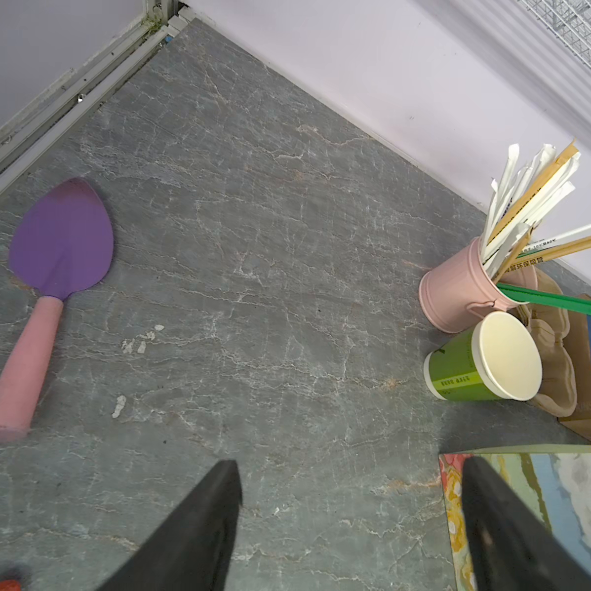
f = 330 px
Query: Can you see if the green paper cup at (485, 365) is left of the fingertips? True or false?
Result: False
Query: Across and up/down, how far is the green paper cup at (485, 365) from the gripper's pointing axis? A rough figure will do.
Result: 14 centimetres right, then 12 centimetres down
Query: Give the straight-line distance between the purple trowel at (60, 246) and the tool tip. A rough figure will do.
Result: About 34 centimetres
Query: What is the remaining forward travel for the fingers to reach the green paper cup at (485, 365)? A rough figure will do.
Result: About 20 centimetres
